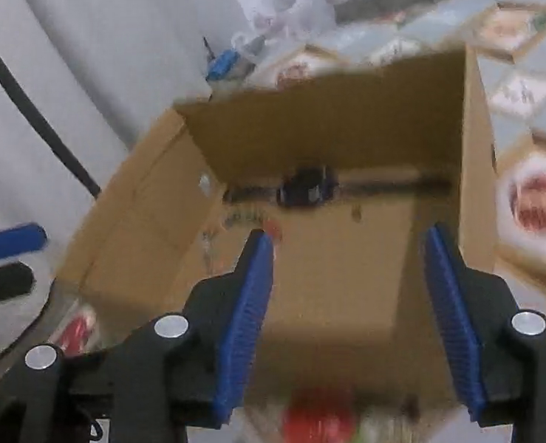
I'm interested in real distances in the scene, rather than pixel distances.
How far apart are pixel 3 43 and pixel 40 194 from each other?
0.488 metres

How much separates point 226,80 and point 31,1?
0.877 meters

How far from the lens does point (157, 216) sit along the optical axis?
1.400 ft

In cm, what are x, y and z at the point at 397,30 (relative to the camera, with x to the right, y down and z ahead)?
(17.1, -26.3, 57.2)

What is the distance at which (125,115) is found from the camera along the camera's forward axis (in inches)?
61.43

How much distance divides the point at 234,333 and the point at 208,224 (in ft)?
1.287

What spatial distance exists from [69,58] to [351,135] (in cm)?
135.1

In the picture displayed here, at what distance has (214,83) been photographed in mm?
1864

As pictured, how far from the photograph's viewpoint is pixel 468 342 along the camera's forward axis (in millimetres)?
76

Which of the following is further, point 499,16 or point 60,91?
point 60,91

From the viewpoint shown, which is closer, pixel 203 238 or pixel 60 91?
pixel 203 238

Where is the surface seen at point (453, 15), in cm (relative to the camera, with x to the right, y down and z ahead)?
(24.5, -28.0, 54.0)

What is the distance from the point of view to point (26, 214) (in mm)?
1317

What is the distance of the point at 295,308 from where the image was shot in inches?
13.79

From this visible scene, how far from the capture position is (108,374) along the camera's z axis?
0.244ft

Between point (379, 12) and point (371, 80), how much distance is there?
61.97 inches

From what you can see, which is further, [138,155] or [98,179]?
[98,179]

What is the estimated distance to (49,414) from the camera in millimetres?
63

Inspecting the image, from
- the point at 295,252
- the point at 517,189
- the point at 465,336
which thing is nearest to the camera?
the point at 465,336

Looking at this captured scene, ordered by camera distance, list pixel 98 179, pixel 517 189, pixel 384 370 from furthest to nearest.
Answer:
pixel 98 179 > pixel 517 189 > pixel 384 370

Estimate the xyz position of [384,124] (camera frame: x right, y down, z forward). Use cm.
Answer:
(9.2, -8.0, 36.2)

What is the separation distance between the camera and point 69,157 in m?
1.415

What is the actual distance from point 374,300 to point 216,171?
0.803ft
